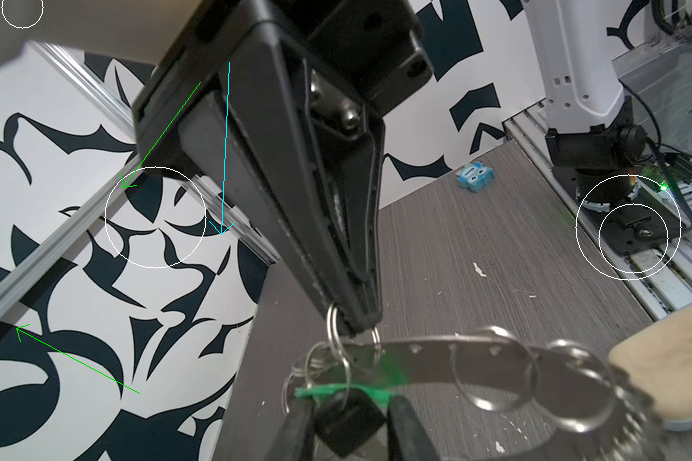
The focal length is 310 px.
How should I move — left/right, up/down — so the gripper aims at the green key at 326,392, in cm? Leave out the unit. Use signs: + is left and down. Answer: (0.6, -0.9)
